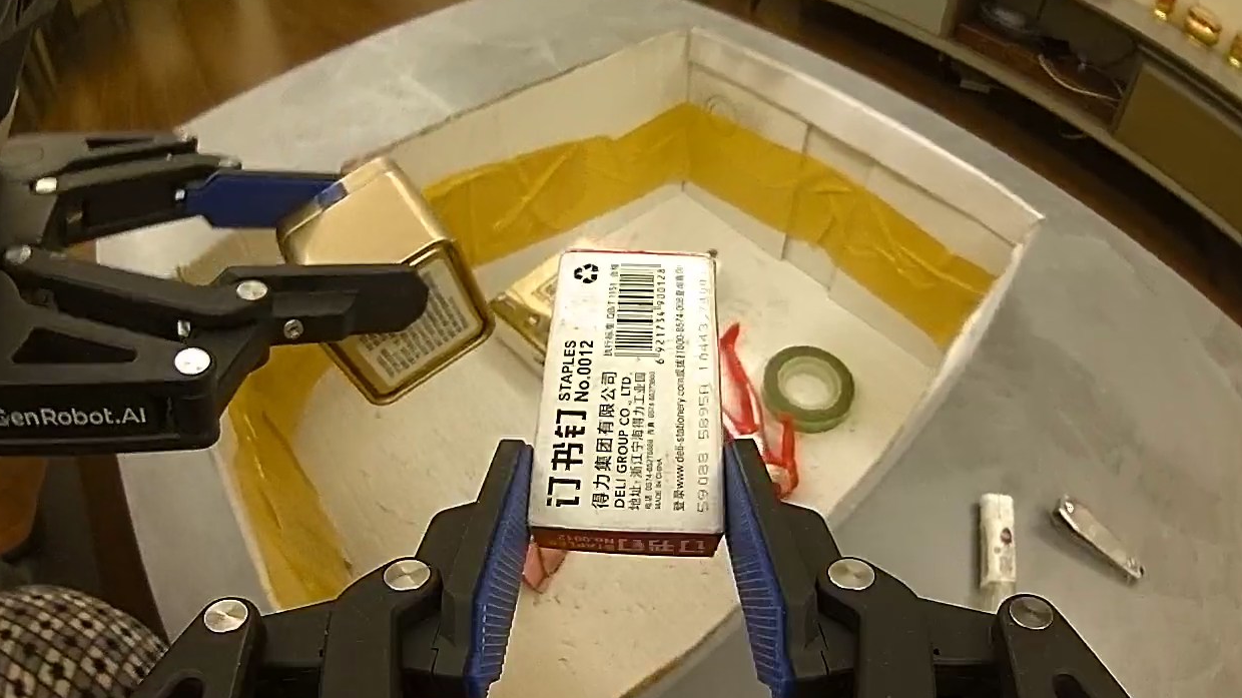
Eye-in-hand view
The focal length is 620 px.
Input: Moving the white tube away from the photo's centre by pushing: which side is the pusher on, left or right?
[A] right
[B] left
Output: B
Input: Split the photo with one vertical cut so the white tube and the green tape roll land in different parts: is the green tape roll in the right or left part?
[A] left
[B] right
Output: A
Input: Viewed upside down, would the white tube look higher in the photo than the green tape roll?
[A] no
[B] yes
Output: B
